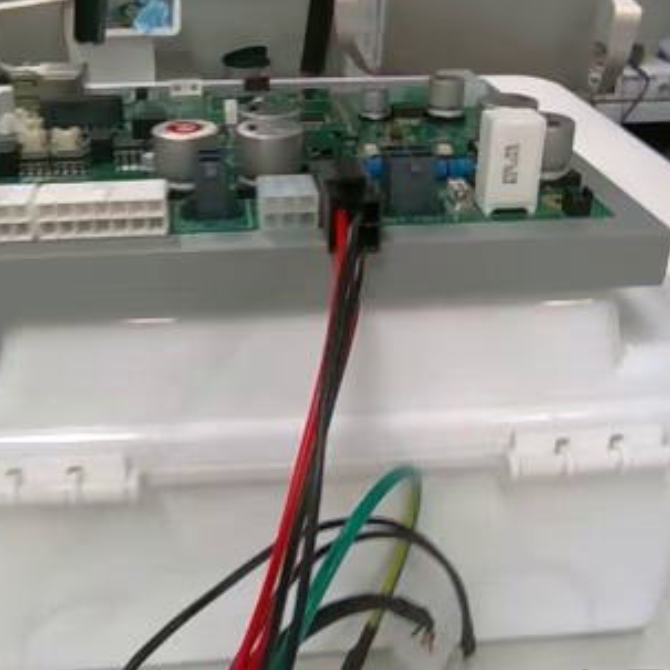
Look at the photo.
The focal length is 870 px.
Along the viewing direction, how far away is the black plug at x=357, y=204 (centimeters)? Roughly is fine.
21 cm, roughly.
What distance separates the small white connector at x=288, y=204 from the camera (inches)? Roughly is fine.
Somewhere near 9 in.
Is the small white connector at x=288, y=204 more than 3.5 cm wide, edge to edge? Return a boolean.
False
